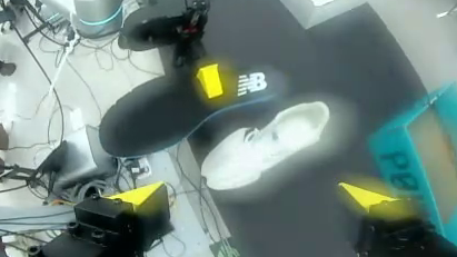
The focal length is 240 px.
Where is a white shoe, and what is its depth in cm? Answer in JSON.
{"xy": [238, 160], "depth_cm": 43.1}
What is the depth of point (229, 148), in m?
0.467
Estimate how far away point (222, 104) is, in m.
0.300
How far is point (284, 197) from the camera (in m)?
0.497
